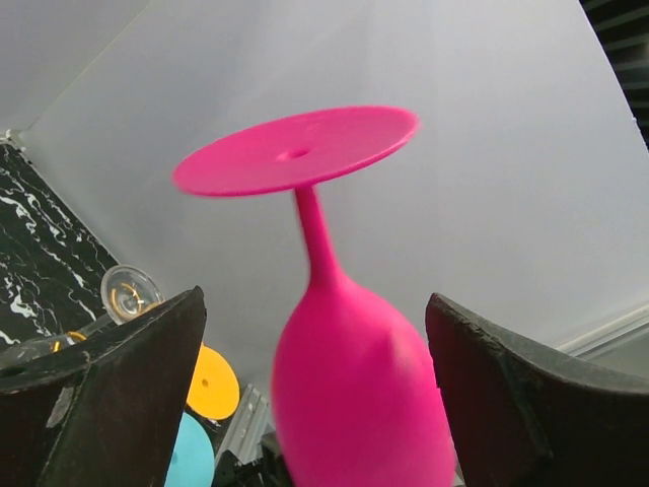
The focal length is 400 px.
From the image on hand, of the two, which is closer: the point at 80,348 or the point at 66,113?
the point at 80,348

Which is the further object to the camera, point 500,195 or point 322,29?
point 500,195

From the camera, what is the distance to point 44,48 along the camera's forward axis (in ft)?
2.17

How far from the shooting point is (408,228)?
2.526ft

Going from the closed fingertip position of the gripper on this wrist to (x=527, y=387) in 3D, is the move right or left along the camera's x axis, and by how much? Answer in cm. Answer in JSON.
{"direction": "right", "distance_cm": 4.2}

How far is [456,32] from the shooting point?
0.64m

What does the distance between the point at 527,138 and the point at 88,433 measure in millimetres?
763

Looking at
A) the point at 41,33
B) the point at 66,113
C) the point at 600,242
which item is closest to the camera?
the point at 41,33

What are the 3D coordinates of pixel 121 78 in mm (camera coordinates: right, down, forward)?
(-381, -326, 767)

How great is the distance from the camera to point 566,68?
2.089ft

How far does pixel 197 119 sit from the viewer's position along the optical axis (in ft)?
2.51

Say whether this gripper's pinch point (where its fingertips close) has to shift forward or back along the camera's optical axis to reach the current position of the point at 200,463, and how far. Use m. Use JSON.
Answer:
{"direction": "forward", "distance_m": 0.165}

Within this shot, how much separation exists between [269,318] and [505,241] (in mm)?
510

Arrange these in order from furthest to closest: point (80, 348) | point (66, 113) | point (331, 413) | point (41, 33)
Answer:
point (66, 113) > point (41, 33) > point (331, 413) > point (80, 348)

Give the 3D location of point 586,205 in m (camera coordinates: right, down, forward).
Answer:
(0.483, -0.073, 0.704)

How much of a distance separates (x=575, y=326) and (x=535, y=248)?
0.633ft

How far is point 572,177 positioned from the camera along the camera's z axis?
0.69m

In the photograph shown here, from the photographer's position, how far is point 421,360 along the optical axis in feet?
0.49

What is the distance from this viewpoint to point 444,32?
647mm

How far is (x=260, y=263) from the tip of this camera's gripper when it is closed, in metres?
0.70

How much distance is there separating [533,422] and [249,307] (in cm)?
83.9

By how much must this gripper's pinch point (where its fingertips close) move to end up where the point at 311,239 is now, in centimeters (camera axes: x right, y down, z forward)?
(0.0, -2.1, -1.3)

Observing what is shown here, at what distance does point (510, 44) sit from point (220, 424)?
885 mm

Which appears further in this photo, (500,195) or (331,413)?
(500,195)

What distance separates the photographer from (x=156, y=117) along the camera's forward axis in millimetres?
777

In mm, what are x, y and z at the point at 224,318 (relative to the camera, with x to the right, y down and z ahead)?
(-209, 163, 900)

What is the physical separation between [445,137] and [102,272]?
2.314 feet
